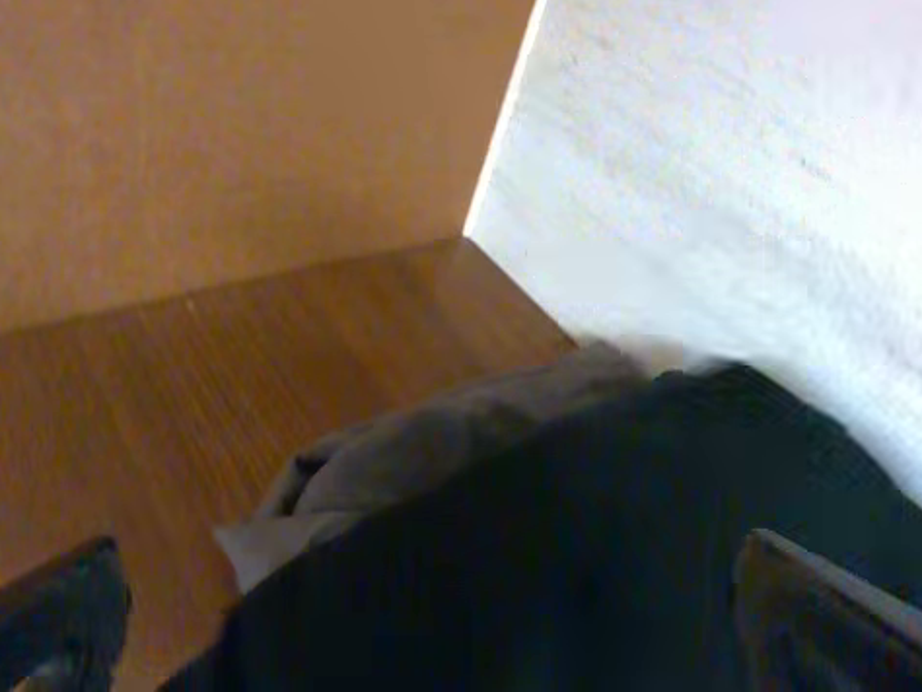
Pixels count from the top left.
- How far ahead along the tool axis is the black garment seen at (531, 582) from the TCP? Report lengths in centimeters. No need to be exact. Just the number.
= 8
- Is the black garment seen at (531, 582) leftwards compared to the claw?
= No.
